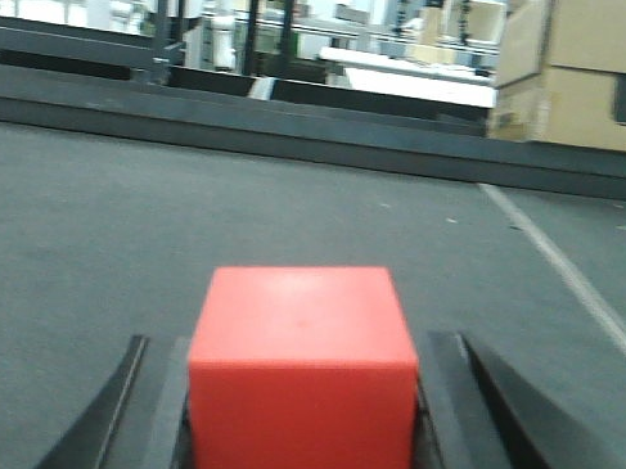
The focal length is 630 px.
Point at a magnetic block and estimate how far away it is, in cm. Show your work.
Pixel: (304, 393)
Edge pixels: (188, 399), (417, 399)
Size in pixels = 417 - 188 = 229 px
Actual size: about 3.4 cm
Distance from the camera = focal length * actual size / size in pixels = 630 * 3.4 / 229 = 9.4 cm
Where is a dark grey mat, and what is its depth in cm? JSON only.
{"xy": [77, 226], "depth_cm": 71.4}
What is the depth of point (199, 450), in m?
0.096
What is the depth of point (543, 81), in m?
1.036
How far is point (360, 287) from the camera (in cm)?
11.4
